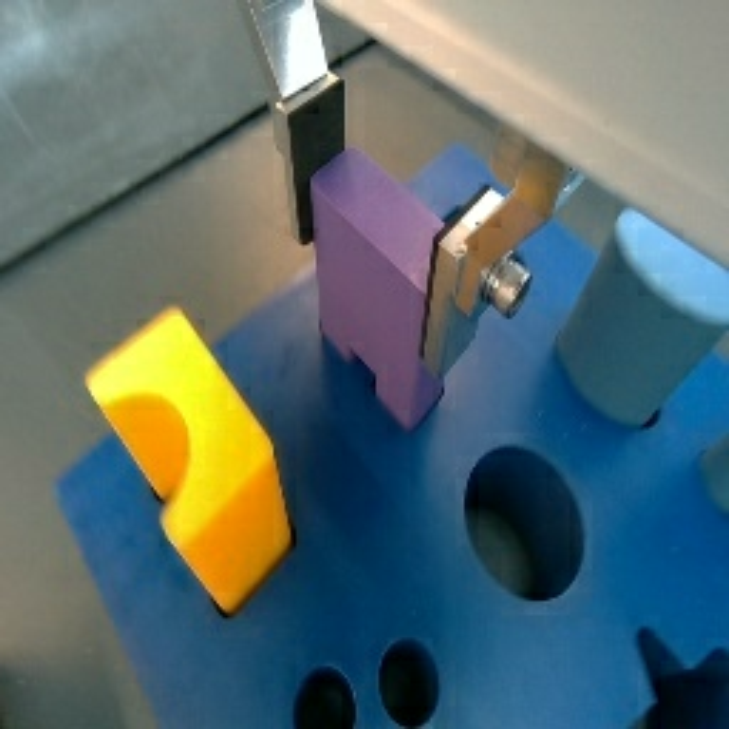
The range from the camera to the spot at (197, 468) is 4.4 inches.
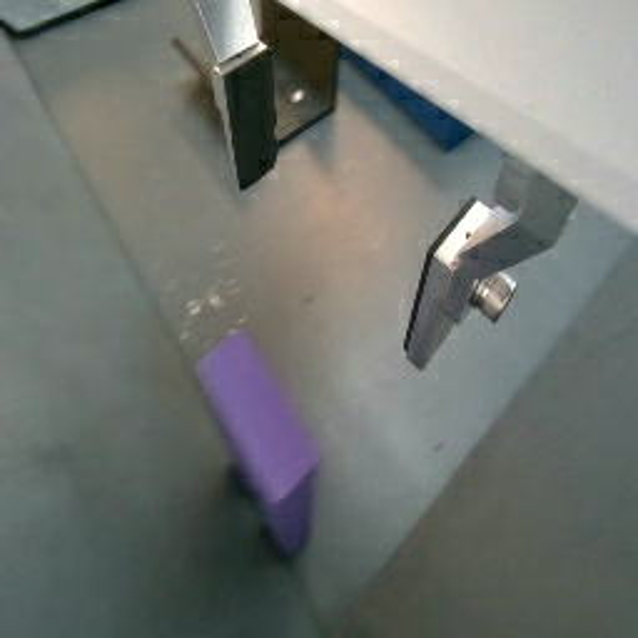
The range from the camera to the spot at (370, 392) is 10.2 inches.
